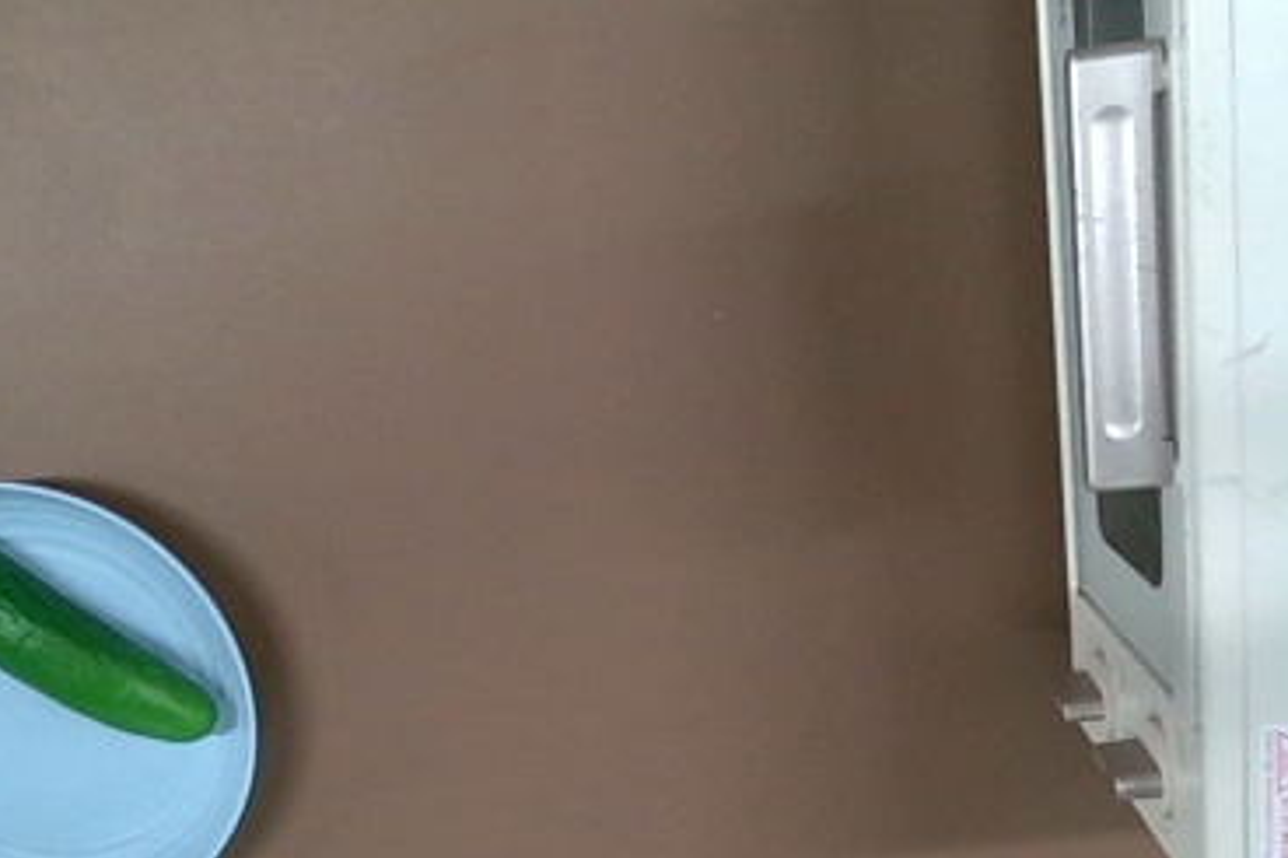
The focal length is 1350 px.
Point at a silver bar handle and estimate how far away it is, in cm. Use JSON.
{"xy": [1107, 78], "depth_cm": 39.2}
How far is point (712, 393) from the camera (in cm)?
60.7
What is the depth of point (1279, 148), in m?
0.38
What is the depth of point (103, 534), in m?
0.62
